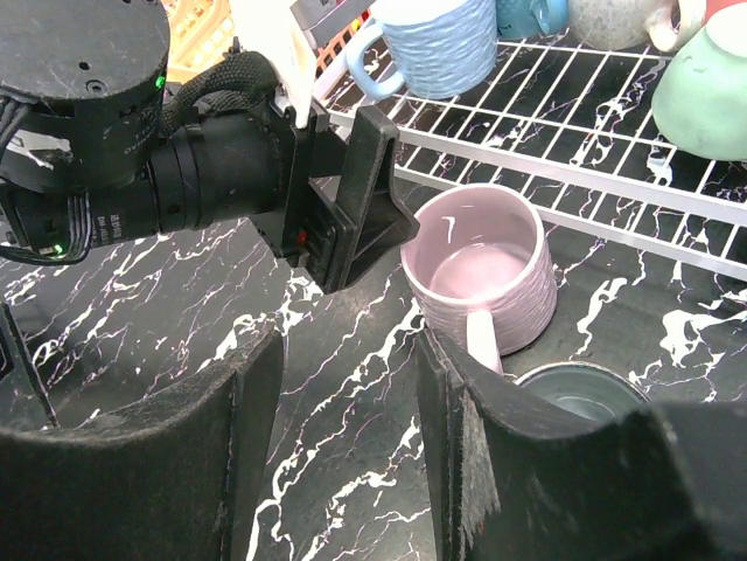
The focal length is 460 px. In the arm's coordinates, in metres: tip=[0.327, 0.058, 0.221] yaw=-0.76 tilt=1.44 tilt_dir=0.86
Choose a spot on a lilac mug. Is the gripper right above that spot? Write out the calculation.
Lilac mug: pixel (475, 263)
Spot straight below the gripper: (460, 455)
Offset right in the image: about 0.031 m
Offset up in the image: about 0.145 m
Image right, in the arm's axes = (cos(yaw), sin(yaw)) = (cos(-0.76), sin(-0.76)) = (0.725, -0.689)
Image up, in the arm's axes = (-sin(yaw), cos(yaw)) = (0.689, 0.725)
Move = offset right * image right + offset up * image up = 0.031 * (0.725, -0.689) + 0.145 * (0.689, 0.725) = (0.122, 0.084) m
Target = tip + move = (0.327, 0.058) + (0.122, 0.084) = (0.449, 0.142) m
Distance to move = sqrt(0.122^2 + 0.084^2) = 0.148 m
Lined up (within 0.02 m)? 0.148 >= 0.02, so no
